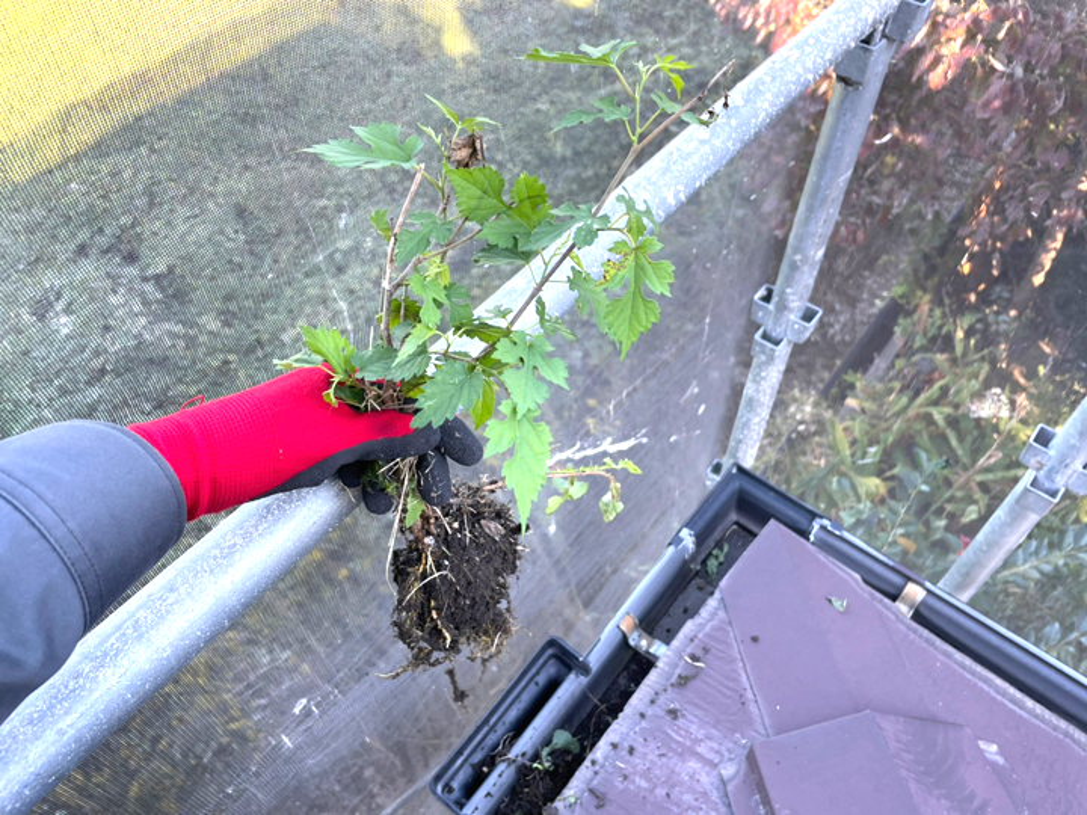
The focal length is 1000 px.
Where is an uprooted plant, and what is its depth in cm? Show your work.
Location: (495, 340)
Edge pixels: (414, 666), (559, 55)
Apparent span = sqrt((559 - 414)**2 + (666 - 55)**2) = 628 px
True span ~ 35.5 cm
Distance = focal length * true span / apparent span = 1000 * 35.5 / 628 = 56.5 cm
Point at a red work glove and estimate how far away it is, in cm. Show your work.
Location: (298, 444)
Edge pixels: (129, 429), (482, 447)
Apparent span = sqrt((482 - 129)**2 + (447 - 429)**2) = 353 px
True span ~ 21.2 cm
Distance = focal length * true span / apparent span = 1000 * 21.2 / 353 = 60.1 cm
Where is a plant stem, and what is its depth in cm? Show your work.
Location: (609, 193)
Edge pixels: (479, 359), (732, 61)
Apparent span = sqrt((732 - 479)**2 + (359 - 61)**2) = 391 px
True span ~ 21.5 cm
Distance = focal length * true span / apparent span = 1000 * 21.5 / 391 = 55.0 cm
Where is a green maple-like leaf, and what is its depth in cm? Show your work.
Location: (524, 453)
Edge pixels: (512, 402), (524, 527)
Apparent span = sqrt((524 - 512)**2 + (527 - 402)**2) = 126 px
True span ~ 6.6 cm
Distance = focal length * true span / apparent span = 1000 * 6.6 / 126 = 52.4 cm
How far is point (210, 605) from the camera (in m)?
0.529
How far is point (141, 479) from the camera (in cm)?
52.8
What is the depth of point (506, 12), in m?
0.726
